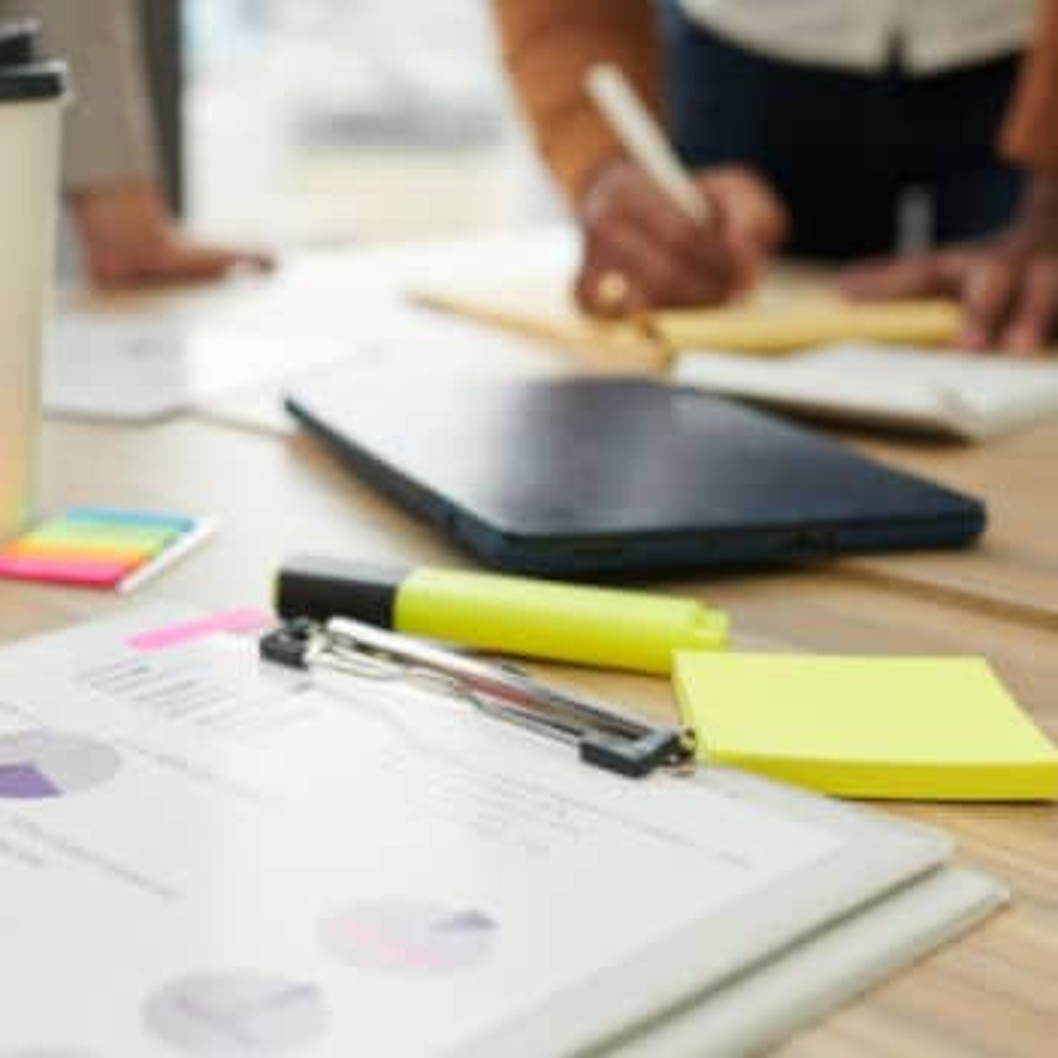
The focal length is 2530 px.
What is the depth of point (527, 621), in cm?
63.3
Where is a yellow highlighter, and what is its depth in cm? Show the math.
Location: (506, 612)
Opposite edges: (279, 584), (726, 642)
Span in the image = √((726 − 279)² + (642 − 584)²) = 451 px
Real span ≈ 11.3 cm
Distance = focal length × real span ÷ span in the image = 2530 × 11.3 ÷ 451 = 63.4 cm
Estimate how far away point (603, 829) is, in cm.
52.9
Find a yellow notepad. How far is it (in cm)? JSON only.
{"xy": [869, 726], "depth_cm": 57.9}
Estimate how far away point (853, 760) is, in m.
0.562
